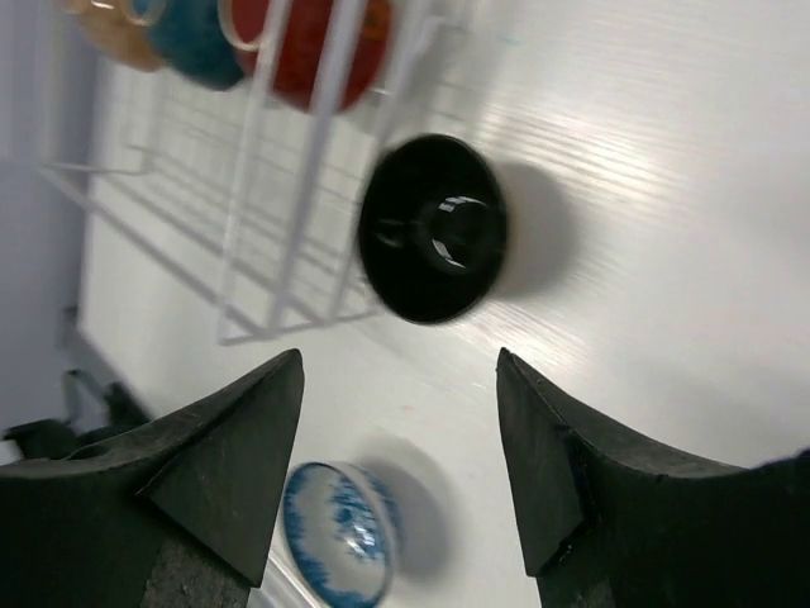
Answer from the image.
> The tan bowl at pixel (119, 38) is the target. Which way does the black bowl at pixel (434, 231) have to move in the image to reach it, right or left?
left
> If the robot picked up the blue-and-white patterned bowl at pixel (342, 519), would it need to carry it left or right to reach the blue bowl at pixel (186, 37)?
left
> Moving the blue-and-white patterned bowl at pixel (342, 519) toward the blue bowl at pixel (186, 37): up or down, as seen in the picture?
up
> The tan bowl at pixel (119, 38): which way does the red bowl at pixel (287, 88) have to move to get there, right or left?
left
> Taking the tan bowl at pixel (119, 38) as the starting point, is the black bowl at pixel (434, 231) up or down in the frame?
down
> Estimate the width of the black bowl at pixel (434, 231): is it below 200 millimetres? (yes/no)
yes
